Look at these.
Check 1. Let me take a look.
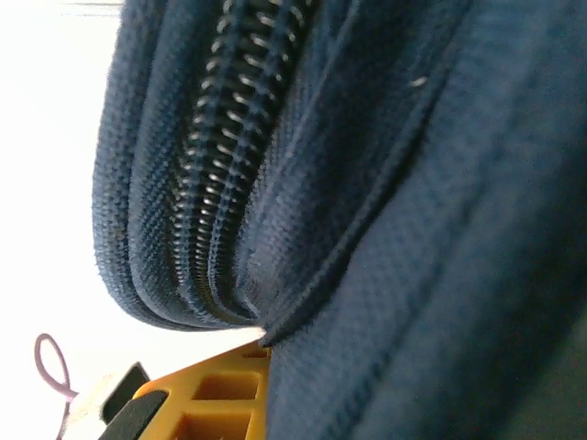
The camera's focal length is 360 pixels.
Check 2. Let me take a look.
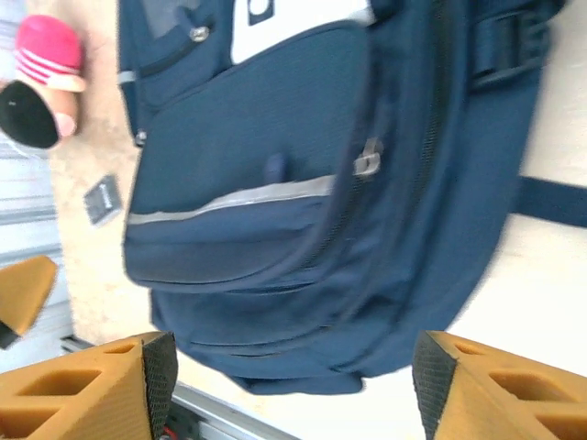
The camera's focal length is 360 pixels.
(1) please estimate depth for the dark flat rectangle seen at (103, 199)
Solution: Along the camera's viewing axis, the dark flat rectangle seen at (103, 199) is 20.1 inches out.
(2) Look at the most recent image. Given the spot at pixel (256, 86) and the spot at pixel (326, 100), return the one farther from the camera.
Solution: Of the pair the spot at pixel (256, 86) and the spot at pixel (326, 100), the one farther out is the spot at pixel (256, 86).
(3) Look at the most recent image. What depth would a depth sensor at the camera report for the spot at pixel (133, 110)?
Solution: Seen from the camera, the spot at pixel (133, 110) lies at a depth of 14.8 inches.
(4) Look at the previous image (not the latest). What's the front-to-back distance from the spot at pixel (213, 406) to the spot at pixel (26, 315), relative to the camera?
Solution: Along the optical axis, the spot at pixel (26, 315) lies beyond the spot at pixel (213, 406) by 21.8 inches.
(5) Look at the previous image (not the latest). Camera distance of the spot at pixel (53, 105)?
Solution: The spot at pixel (53, 105) lies at roughly 24.7 inches from the camera.
